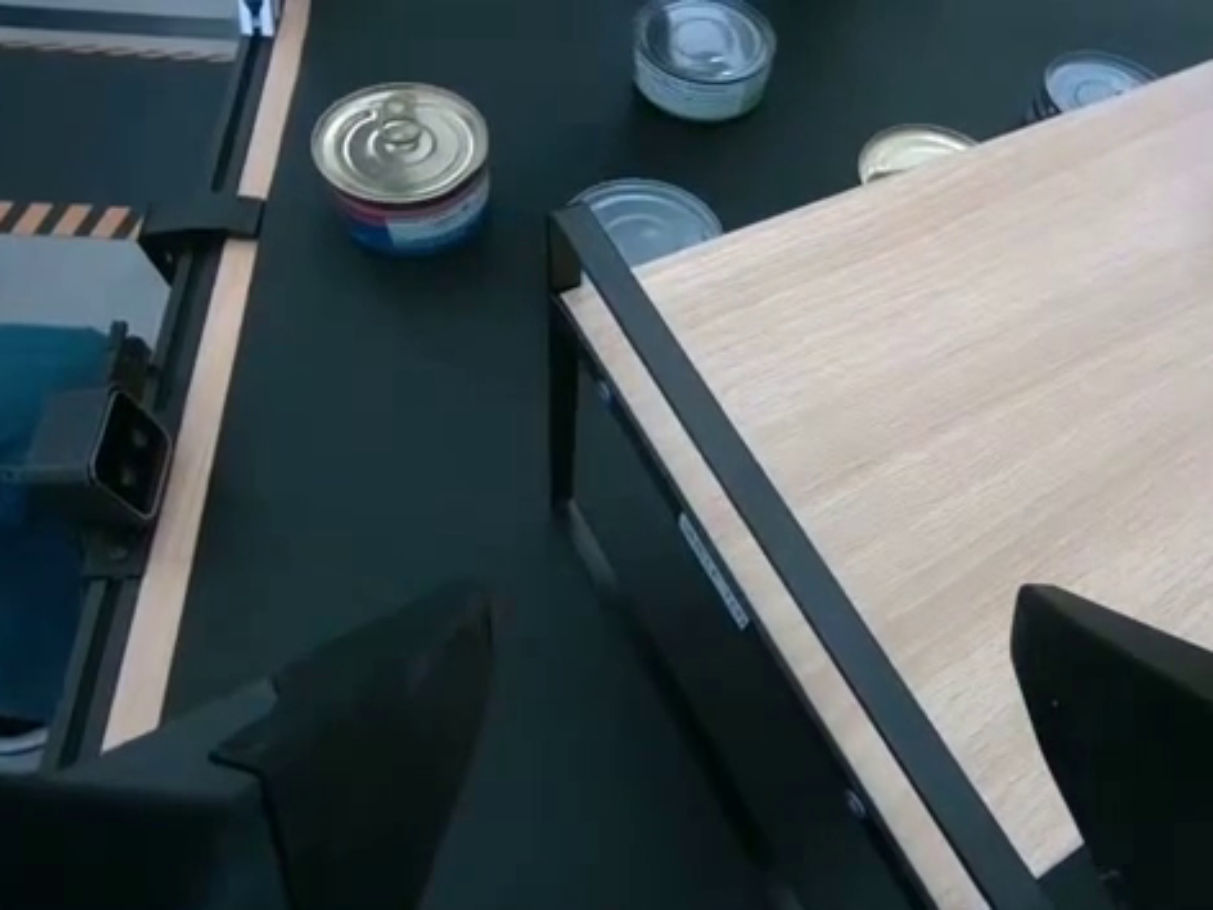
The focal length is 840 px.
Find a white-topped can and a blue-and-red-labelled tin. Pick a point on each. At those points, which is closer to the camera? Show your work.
White-topped can: pixel (708, 42), depth ≈ 49.5 cm
Blue-and-red-labelled tin: pixel (399, 140), depth ≈ 42.1 cm
Comparison: 42.1 < 49.5
Answer: blue-and-red-labelled tin
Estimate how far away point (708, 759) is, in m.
0.335
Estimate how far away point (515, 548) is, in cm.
36.9
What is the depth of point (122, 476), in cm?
32.9
